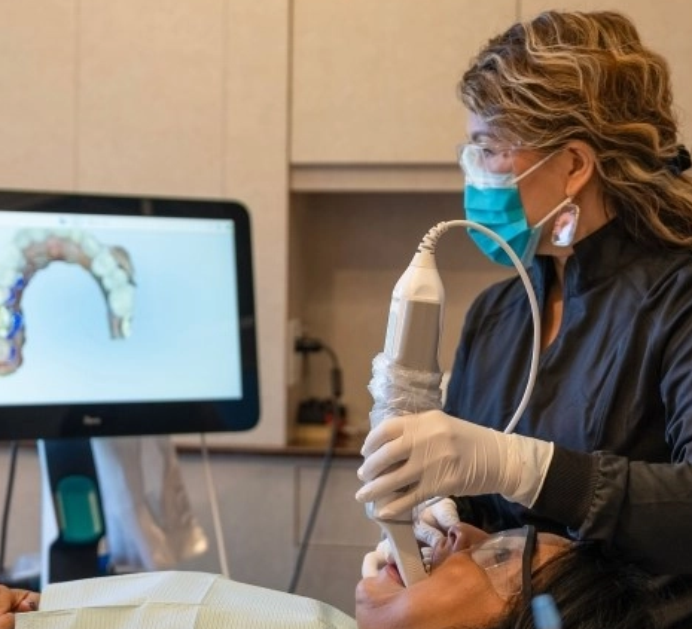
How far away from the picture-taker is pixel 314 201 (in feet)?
9.47

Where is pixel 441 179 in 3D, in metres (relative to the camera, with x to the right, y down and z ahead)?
(0.20, -0.28, 2.59)

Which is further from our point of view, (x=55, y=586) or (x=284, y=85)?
(x=284, y=85)

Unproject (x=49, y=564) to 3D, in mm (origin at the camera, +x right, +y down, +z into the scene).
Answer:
(-450, 380, 1888)

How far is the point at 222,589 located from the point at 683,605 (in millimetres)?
514

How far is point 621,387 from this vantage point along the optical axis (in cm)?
149

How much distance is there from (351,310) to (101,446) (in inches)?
39.4

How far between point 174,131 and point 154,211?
0.68 meters

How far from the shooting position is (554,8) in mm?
2496

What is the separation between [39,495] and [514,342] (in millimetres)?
1346

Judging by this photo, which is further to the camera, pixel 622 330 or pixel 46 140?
pixel 46 140

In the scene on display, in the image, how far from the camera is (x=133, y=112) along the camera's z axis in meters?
2.61

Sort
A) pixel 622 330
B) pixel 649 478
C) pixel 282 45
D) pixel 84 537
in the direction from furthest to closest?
pixel 282 45
pixel 84 537
pixel 622 330
pixel 649 478

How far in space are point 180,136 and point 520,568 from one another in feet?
5.00

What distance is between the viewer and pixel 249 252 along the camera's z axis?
202 cm

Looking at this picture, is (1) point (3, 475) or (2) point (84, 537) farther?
(1) point (3, 475)

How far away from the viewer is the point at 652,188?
158 cm

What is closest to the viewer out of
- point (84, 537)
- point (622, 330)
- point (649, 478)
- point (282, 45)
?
point (649, 478)

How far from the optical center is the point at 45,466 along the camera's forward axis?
1921mm

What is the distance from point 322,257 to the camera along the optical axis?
2.90 m

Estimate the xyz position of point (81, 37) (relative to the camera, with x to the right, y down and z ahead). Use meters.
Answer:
(-0.55, -0.58, 2.62)

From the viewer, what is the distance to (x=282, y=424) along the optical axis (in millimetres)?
2590

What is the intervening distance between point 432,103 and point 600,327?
1090mm
